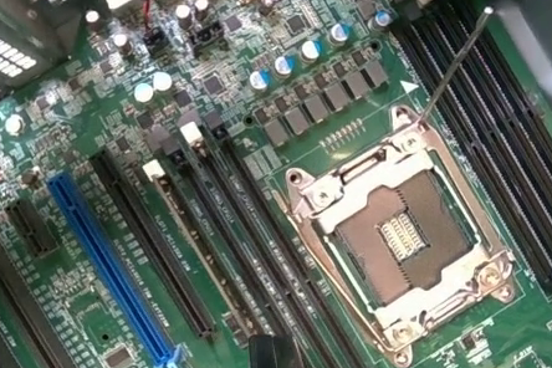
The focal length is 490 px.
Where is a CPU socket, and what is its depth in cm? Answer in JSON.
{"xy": [398, 249], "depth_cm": 22.2}
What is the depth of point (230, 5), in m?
0.221
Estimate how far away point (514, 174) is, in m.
0.222
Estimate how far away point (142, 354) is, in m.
0.215
